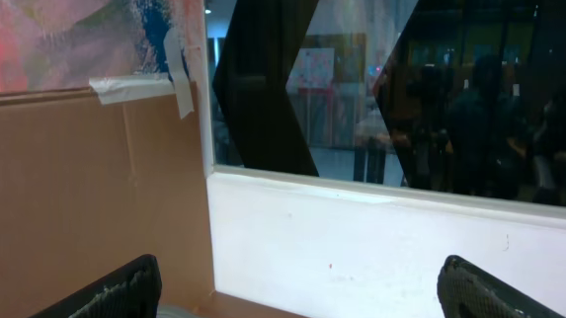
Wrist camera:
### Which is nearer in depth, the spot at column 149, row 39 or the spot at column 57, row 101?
spot at column 57, row 101

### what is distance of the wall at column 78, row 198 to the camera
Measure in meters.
0.55

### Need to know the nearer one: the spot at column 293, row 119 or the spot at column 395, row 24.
spot at column 395, row 24

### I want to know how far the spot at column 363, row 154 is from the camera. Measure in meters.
0.72

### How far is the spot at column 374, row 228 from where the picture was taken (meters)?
0.71

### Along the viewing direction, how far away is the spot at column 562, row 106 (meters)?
0.56

